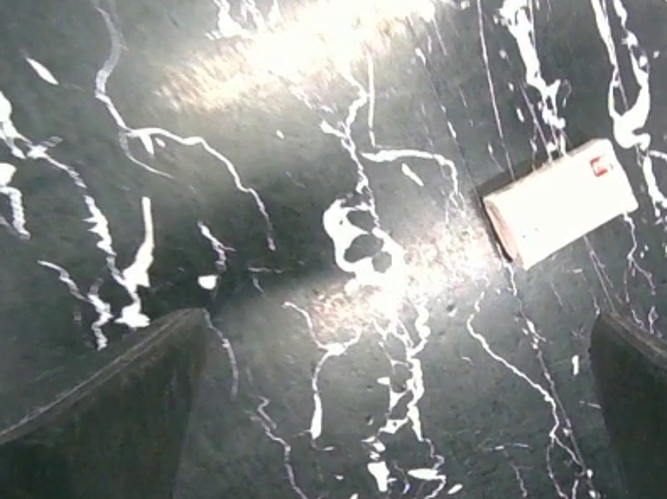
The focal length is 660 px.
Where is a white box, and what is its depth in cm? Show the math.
Position in the image: (578, 193)
Endpoints: (543, 167), (579, 236)
Size in pixels = sqrt((579 - 543)^2 + (236 - 167)^2) = 78 px
Actual size: about 3.1 cm
Distance from the camera = focal length * actual size / size in pixels = 660 * 3.1 / 78 = 26.2 cm
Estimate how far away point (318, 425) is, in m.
0.28
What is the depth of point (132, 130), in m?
0.24
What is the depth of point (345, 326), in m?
0.27
